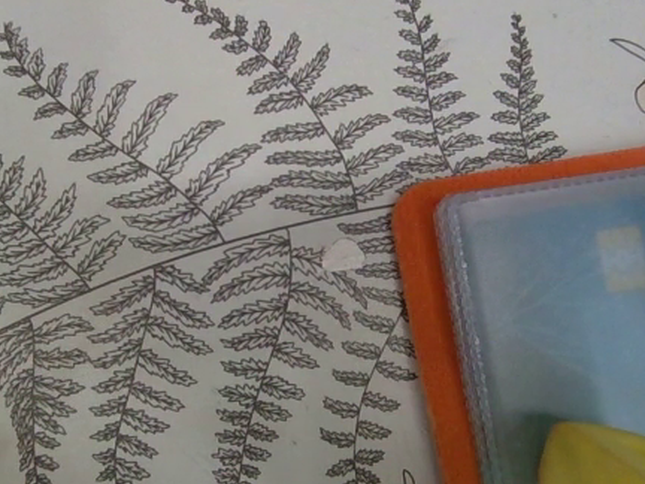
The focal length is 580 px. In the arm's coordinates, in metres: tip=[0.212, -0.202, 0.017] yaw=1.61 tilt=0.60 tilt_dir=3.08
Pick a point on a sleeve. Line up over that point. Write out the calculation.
Sleeve: at (594, 320)
Going straight down, the gripper lands at: (249, 452)
Gap right in the image ≈ 0.059 m
Gap up in the image ≈ 0.022 m
Image right, in the arm's axes = (cos(yaw), sin(yaw)) = (cos(1.61), sin(1.61)) = (-0.039, 0.999)
Image up, in the arm's axes = (-sin(yaw), cos(yaw)) = (-0.999, -0.039)
Move = gap right × image right + gap up × image up = 0.059 × (-0.039, 0.999) + 0.022 × (-0.999, -0.039) = (-0.024, 0.058) m
Target = tip + move = (0.212, -0.202) + (-0.024, 0.058) = (0.188, -0.144) m
Distance to move = √((-0.024)² + 0.058²) = 0.063 m
Already lined up (within 0.02 m)? 0.063 ≥ 0.02, so no
